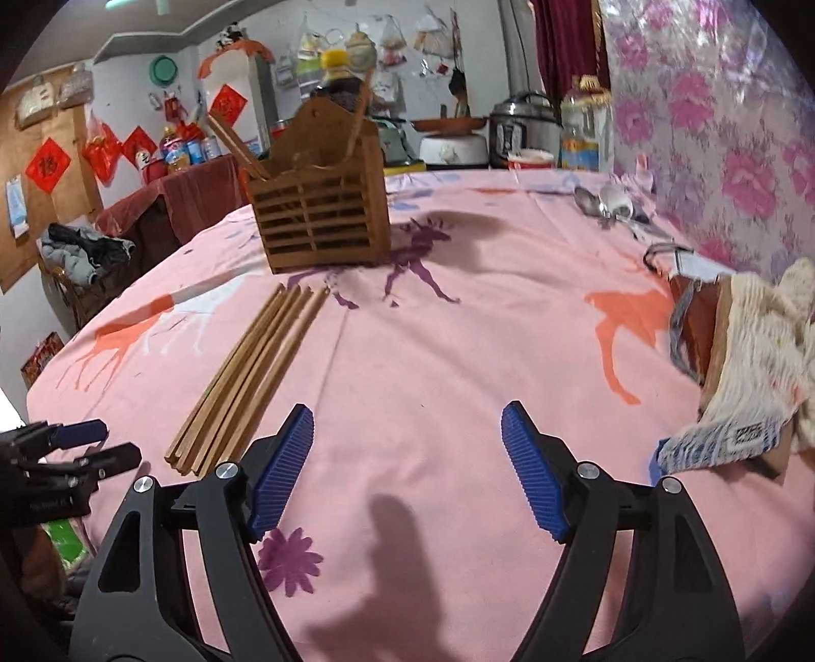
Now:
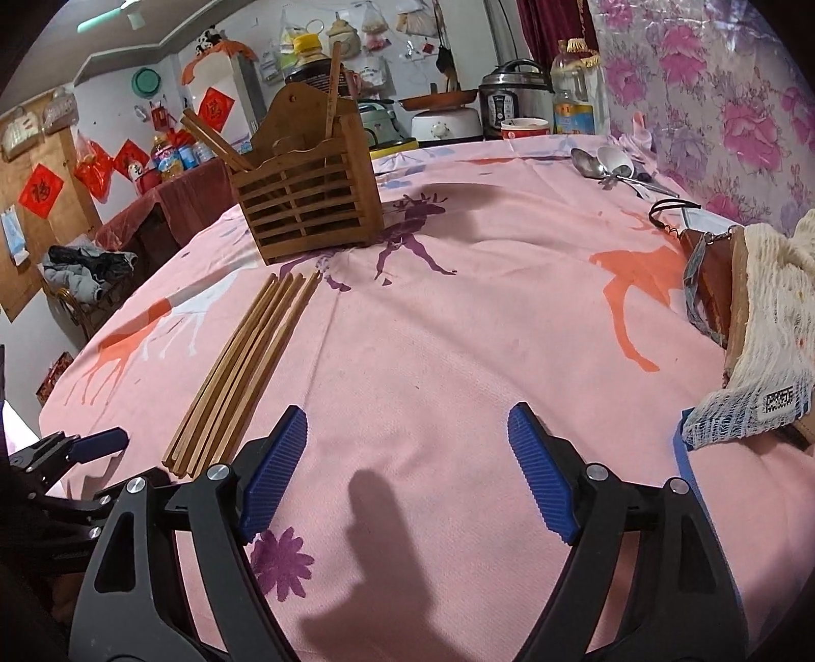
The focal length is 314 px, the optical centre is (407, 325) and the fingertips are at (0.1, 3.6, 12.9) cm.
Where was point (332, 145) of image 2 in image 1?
[351, 166]
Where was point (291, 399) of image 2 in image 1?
[298, 401]
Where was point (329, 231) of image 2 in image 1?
[339, 248]
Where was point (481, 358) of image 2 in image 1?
[482, 382]
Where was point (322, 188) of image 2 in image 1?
[336, 205]
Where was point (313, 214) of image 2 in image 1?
[324, 229]
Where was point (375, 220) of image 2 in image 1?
[383, 242]
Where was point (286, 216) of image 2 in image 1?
[297, 229]
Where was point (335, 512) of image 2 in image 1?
[345, 514]
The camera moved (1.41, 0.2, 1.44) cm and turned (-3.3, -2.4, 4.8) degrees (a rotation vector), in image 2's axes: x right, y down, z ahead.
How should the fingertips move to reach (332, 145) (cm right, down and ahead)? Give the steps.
In image 1: (351, 166)
Lens distortion: too large to triangulate
Depth by eye ≈ 25.0 cm
Right of the camera ≈ -7.0 cm
Down from the camera ≈ -16.6 cm
From the fingertips = (right, down, depth) − fingertips = (-7.0, -16.6, 25.0) − (0.1, 3.6, 12.9) = (-7.1, -20.2, 12.1) cm
Is that point where the fingertips would close? no
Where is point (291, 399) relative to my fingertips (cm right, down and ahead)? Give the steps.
In image 1: (298, 401)
Lens distortion: too large to triangulate
Depth by eye ≈ 16.8 cm
Right of the camera ≈ -6.7 cm
Down from the camera ≈ 4.2 cm
From the fingertips = (right, down, depth) − fingertips = (-6.7, 4.2, 16.8) − (0.1, 3.6, 12.9) = (-6.8, 0.6, 3.9) cm
Is that point where the fingertips would close? no
